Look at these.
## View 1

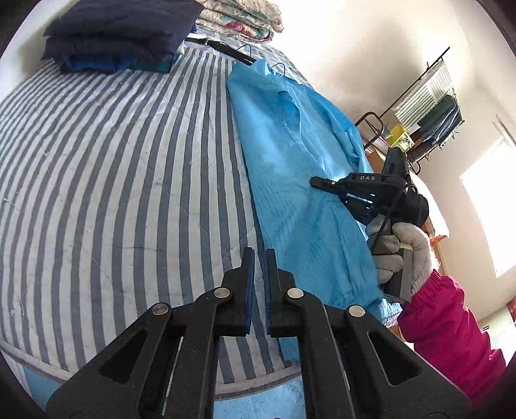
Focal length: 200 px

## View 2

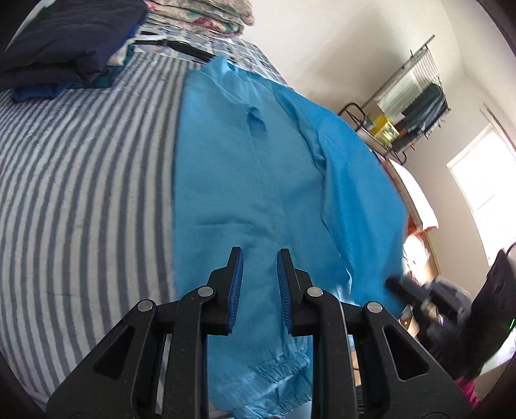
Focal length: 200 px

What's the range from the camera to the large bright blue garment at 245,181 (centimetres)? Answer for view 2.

It's about 30.7 centimetres away.

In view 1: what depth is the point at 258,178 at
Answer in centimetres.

That's 27.8 centimetres.

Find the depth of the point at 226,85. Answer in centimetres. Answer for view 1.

40.1 centimetres from the camera.

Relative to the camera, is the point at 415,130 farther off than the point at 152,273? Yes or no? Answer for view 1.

yes

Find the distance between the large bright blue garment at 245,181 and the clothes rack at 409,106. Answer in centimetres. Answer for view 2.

I get 284.6 centimetres.

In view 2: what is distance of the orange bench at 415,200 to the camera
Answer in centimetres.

Somewhere near 161.6 centimetres.

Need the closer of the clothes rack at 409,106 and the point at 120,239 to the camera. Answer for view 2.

The point at 120,239 is nearer the lens.

